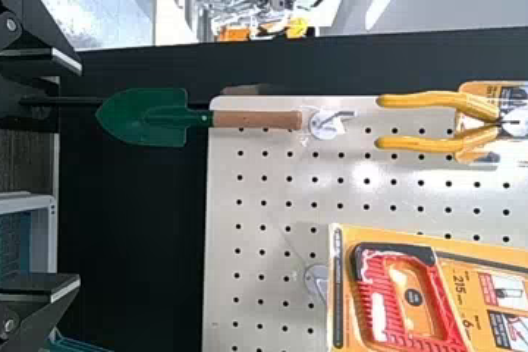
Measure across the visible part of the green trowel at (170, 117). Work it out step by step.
Real size ≈ 20.5 cm
Edges: (97, 117), (301, 117)
Size in the image = 301 − 97 = 204 px
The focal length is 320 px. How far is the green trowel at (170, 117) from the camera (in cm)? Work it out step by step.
Depth = focal length × real size / size in the image = 320 × 20.5 / 204 = 32.2 cm
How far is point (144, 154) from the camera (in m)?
0.457
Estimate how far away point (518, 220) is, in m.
0.334
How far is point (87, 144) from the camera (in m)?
0.475
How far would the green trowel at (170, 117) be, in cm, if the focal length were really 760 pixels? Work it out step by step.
Depth = focal length × real size / size in the image = 760 × 20.5 / 204 = 76.4 cm
